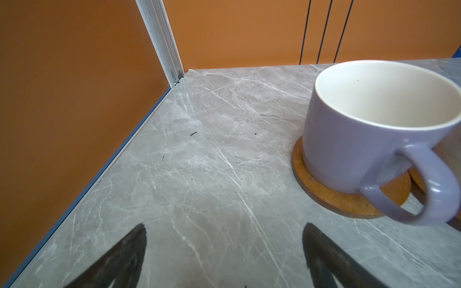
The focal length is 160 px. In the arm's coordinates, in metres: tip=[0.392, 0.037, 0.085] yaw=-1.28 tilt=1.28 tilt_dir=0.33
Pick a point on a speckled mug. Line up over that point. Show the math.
Speckled mug: pixel (385, 108)
Spot straight below the gripper: (234, 264)
Gap right in the image ≈ 0.153 m
Gap up in the image ≈ 0.094 m
Image right, in the arm's axes = (cos(yaw), sin(yaw)) = (cos(-1.28), sin(-1.28)) = (0.287, -0.958)
Image up, in the arm's axes = (-sin(yaw), cos(yaw)) = (0.958, 0.287)
Move = gap right · image right + gap up · image up = 0.153 · (0.287, -0.958) + 0.094 · (0.958, 0.287) = (0.134, -0.120) m
New position = tip + move = (0.392, 0.037) + (0.134, -0.120) = (0.526, -0.083) m
Distance to move = √(0.134² + (-0.120)²) = 0.180 m
Lined up to begin with (within 0.02 m)? 0.180 ≥ 0.02, so no
